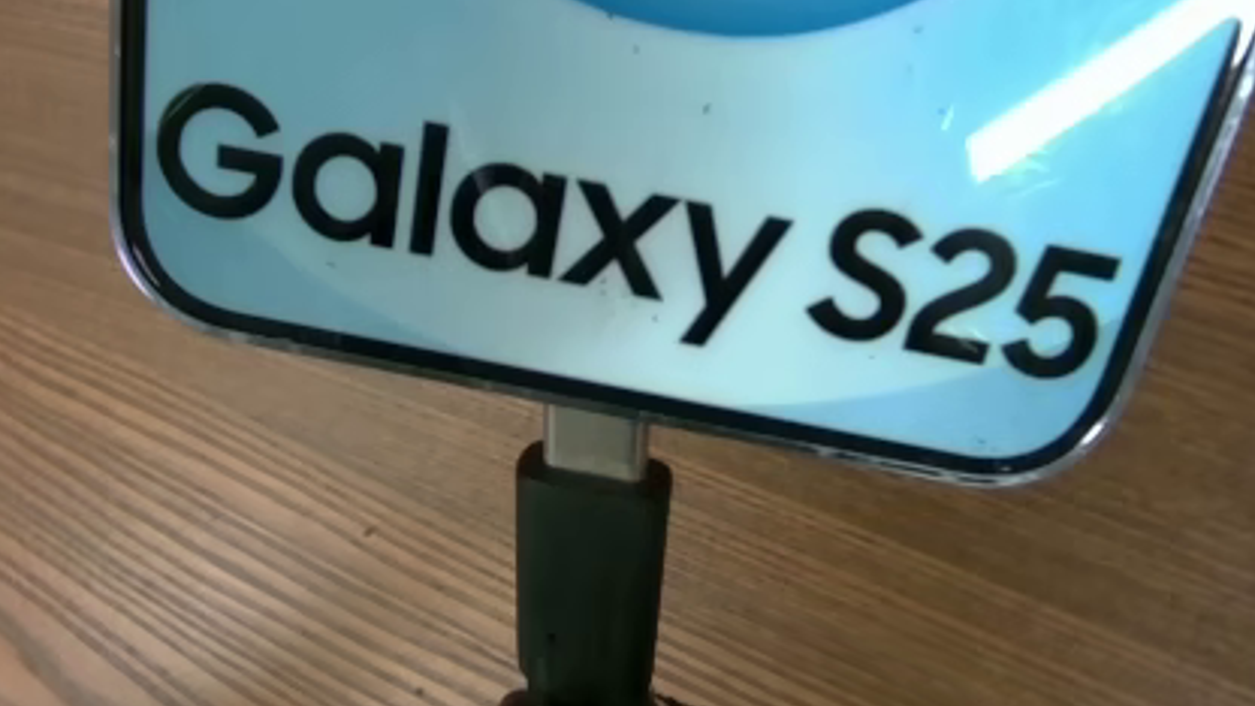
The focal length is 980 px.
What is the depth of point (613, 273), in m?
0.062
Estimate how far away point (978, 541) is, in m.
0.247
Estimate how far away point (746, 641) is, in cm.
27.1
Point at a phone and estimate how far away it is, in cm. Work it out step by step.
Location: (683, 110)
Edges: (119, 159), (1223, 159)
Apparent size = 1223 - 119 = 1104 px
Real size: about 6.8 cm
Distance = focal length * real size / apparent size = 980 * 6.8 / 1104 = 6.0 cm
